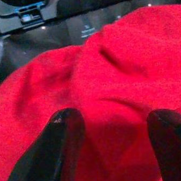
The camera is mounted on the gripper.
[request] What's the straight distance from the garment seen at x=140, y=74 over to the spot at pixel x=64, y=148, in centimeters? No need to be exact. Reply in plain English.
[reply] 8 centimeters
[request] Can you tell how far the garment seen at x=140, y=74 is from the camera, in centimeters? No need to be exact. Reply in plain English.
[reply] 13 centimeters from the camera.
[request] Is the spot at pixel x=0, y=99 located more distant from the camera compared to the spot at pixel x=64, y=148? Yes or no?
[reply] Yes.
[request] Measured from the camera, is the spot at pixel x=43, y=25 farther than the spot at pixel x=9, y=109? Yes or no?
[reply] Yes.
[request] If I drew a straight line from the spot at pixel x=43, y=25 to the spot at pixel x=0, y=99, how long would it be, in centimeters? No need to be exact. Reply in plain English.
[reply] Looks like 31 centimeters.
